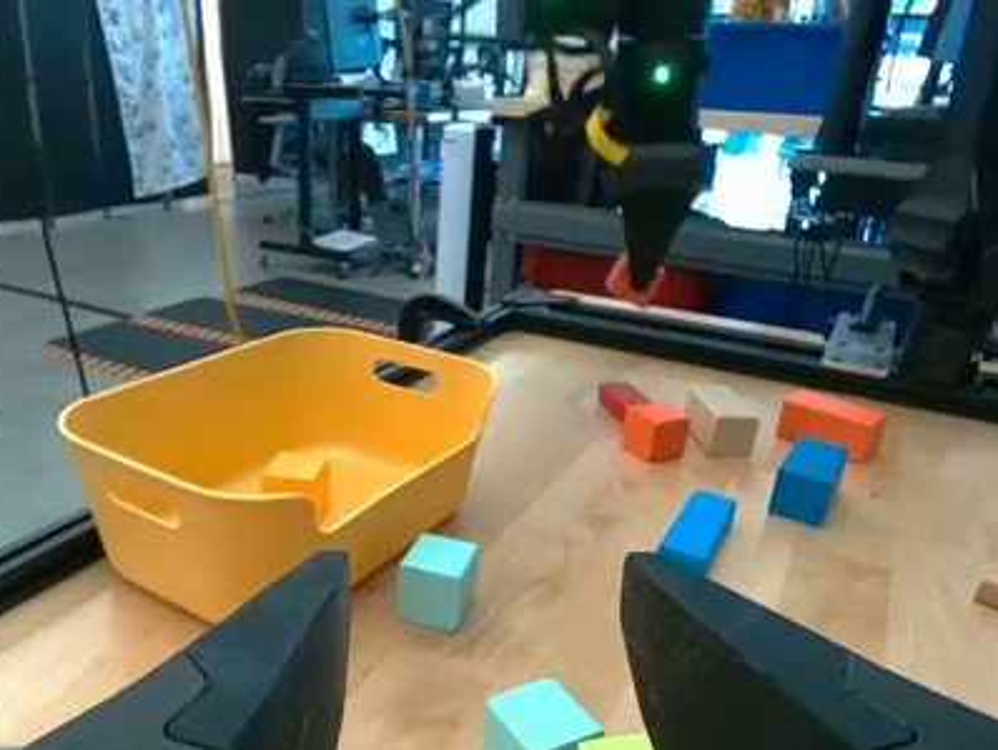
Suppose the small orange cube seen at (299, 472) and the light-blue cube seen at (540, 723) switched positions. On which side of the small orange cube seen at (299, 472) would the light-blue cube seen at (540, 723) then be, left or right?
left
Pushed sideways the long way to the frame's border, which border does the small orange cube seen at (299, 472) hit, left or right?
right
